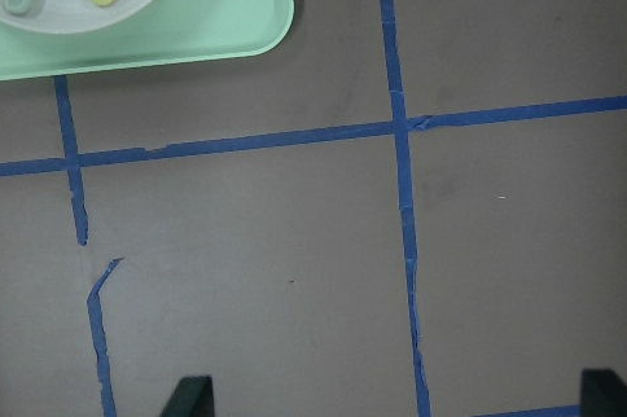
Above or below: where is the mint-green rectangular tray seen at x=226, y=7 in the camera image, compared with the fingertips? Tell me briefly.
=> In the camera image, the mint-green rectangular tray seen at x=226, y=7 is above the fingertips.
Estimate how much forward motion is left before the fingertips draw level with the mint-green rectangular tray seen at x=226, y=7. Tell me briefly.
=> The mint-green rectangular tray seen at x=226, y=7: 29 cm.
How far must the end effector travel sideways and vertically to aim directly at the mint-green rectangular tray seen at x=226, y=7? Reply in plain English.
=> 10 cm to the left and 15 cm up, then it's aligned.
